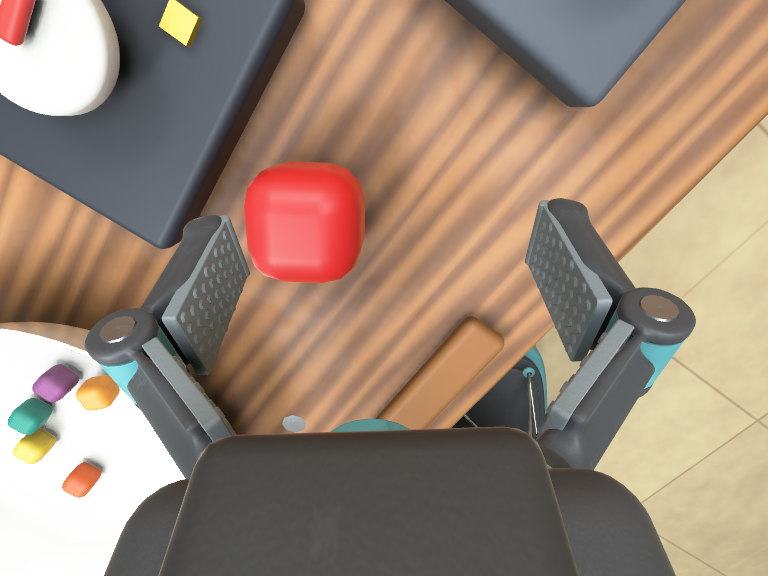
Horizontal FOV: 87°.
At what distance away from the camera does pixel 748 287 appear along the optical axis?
103.2 cm

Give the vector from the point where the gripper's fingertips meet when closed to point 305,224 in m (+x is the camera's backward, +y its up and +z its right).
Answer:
(-0.040, 0.010, -0.034)

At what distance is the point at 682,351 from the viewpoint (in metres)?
1.112

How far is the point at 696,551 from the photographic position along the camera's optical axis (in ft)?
4.700

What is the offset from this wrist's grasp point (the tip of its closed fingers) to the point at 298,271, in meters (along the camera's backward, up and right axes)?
(-0.051, -0.009, -0.039)

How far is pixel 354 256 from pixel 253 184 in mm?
54

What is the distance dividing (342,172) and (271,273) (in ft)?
0.188

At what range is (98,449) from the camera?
0.973 ft

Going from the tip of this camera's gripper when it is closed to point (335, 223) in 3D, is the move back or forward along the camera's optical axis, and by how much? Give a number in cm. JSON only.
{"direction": "forward", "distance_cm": 4.2}

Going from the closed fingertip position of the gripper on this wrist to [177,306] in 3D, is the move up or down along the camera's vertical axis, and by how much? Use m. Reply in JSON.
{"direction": "down", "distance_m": 0.021}

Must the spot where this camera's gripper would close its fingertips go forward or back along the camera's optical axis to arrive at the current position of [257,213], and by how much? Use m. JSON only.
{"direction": "forward", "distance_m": 0.041}

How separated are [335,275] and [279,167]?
2.15 inches

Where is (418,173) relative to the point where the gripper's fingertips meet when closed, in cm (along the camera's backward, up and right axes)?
(-8.3, 4.5, 1.8)

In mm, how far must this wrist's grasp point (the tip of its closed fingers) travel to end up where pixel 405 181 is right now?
95

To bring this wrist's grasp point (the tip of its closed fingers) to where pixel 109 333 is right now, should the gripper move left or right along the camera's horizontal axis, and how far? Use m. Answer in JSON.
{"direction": "left", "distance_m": 0.062}

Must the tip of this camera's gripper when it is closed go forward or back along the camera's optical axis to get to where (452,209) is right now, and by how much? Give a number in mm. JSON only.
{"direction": "forward", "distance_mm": 90}

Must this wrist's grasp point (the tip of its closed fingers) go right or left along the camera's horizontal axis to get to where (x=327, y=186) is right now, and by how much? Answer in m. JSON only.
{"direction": "left", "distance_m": 0.024}

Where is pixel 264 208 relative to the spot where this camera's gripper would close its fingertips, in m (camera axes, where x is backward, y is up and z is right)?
(-0.040, 0.017, -0.052)

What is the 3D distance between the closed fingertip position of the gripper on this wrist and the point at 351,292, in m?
0.116

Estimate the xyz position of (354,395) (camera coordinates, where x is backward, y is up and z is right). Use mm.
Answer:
(-279, -74, -20)
